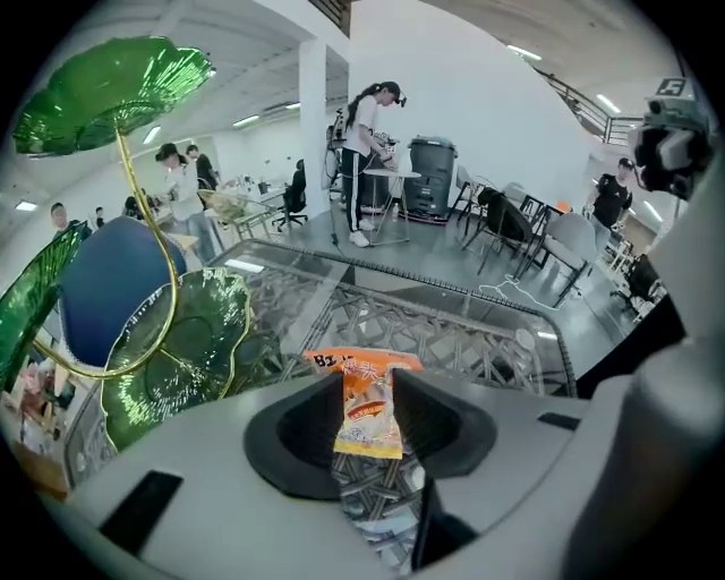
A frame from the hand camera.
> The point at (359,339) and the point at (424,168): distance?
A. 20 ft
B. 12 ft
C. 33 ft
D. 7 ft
D
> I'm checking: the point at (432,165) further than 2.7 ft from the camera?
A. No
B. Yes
B
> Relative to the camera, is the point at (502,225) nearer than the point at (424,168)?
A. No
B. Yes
B
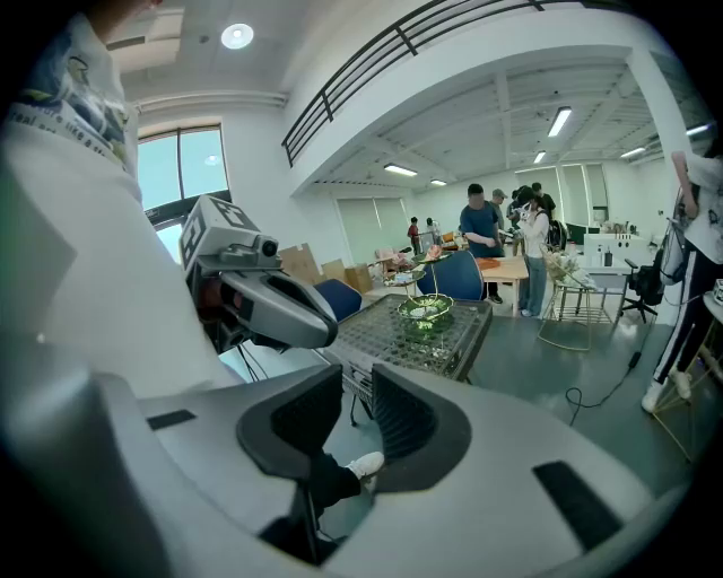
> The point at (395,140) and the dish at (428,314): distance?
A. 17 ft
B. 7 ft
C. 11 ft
C
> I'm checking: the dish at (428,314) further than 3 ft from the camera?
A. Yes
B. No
B
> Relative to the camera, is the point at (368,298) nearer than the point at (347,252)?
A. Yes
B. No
A
